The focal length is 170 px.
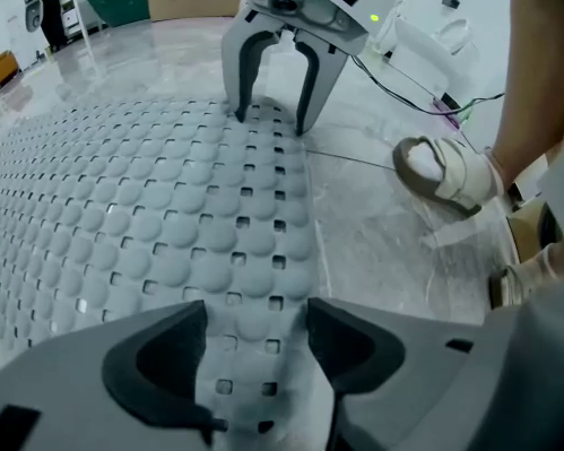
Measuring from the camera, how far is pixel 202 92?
20.0cm

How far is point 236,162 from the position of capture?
151 millimetres

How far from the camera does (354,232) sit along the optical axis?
16.3 cm

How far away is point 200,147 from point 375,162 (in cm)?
22.4

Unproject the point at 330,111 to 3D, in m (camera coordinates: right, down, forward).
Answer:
(0.085, -0.186, 0.249)

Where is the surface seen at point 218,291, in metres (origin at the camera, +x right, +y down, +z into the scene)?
(-0.040, 0.043, 0.103)

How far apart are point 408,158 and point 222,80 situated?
0.32 metres

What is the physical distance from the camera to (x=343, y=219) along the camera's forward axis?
16.5 cm

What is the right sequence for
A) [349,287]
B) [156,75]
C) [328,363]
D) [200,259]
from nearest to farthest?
[328,363] < [200,259] < [349,287] < [156,75]

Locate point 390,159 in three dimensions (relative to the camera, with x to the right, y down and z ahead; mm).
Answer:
(168, -98, 235)

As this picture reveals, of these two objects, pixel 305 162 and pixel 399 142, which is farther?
pixel 399 142

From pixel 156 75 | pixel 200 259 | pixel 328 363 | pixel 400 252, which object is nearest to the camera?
pixel 328 363

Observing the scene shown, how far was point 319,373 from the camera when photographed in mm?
99

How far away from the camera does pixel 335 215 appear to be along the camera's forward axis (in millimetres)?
164

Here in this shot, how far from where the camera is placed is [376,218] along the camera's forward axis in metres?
0.18

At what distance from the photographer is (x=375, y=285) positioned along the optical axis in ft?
0.48

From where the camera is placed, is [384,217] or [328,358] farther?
[384,217]

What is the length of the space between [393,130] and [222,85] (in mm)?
328

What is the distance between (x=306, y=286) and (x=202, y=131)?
18.1cm

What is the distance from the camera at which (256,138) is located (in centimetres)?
17.1

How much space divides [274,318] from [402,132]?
410 millimetres

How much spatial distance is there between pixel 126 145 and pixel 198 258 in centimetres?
13.5
